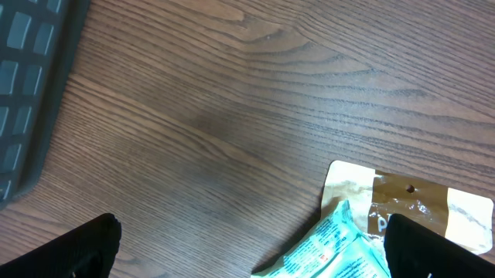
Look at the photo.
What depth would a depth sensor at the camera report for the beige packet seen at (451, 211) in m?
Answer: approximately 0.237 m
I'm trying to aim at the teal packet seen at (334, 253) — tell me the sideways and up/down shift. Use m.
Answer: 0.078 m to the right, then 0.117 m down
Compute the distance along the gripper's forward axis from the finger tips to the teal packet seen at (334, 253). Use m.
Answer: approximately 0.085 m
Side of the beige packet seen at (451, 211) with respect to the end effector: left or right?
Answer: right
